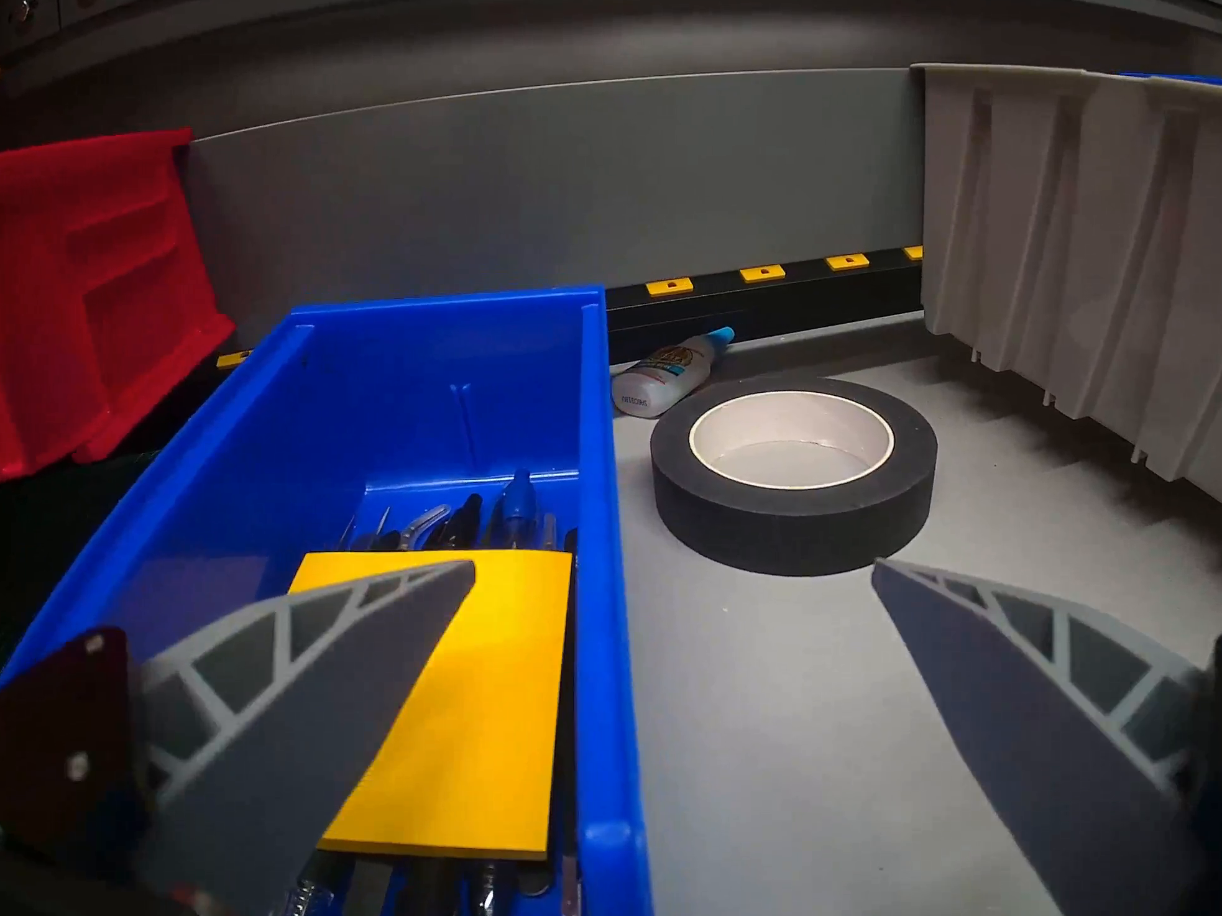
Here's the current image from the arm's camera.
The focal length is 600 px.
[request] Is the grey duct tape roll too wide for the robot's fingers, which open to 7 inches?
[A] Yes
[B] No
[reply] [B] No
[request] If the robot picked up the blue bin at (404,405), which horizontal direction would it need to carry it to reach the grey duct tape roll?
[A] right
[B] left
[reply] [A] right
